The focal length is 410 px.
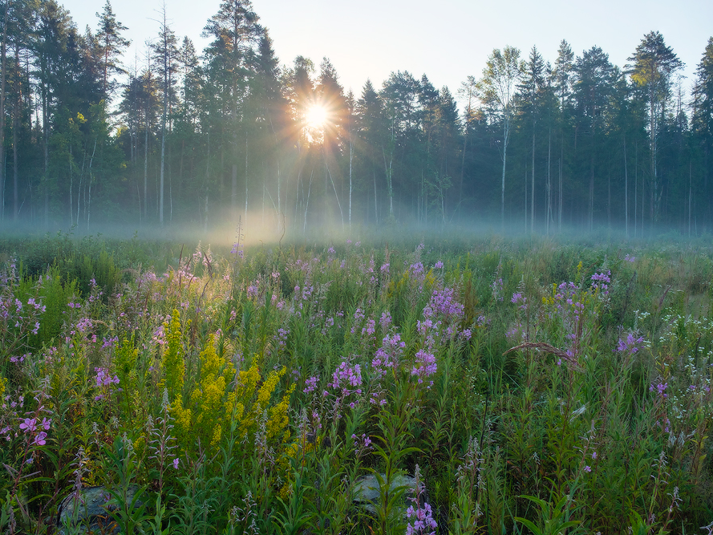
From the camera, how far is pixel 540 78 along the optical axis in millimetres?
37673

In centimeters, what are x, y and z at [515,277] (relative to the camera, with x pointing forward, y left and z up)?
(650, -247, -15)

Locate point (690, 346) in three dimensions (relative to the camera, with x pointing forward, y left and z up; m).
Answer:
(3.52, -2.78, -0.65)

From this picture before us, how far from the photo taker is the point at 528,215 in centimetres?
4412

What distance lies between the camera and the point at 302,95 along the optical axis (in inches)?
1282

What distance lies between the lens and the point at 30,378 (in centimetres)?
211

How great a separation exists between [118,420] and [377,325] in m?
2.44

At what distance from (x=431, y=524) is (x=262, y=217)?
3281 centimetres

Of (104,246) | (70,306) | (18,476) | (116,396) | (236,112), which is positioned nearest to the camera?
(18,476)

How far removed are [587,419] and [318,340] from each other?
2069 millimetres

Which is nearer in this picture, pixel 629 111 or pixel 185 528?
pixel 185 528

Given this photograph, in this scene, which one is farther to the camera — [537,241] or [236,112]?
[236,112]

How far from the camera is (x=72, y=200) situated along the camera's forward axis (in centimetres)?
3275

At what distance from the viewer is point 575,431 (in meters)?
1.97

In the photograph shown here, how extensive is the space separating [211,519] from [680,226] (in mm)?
51287

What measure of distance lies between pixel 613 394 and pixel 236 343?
2.49m

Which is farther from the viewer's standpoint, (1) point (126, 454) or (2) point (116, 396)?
(2) point (116, 396)

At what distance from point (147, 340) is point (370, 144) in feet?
128

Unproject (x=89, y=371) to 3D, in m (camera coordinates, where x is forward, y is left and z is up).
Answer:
(2.63, 1.73, -0.67)

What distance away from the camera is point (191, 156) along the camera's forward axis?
3859 cm

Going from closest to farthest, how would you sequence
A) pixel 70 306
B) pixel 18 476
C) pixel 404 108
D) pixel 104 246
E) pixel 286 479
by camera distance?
1. pixel 18 476
2. pixel 286 479
3. pixel 70 306
4. pixel 104 246
5. pixel 404 108

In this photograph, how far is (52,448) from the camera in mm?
2016

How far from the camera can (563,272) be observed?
794 cm
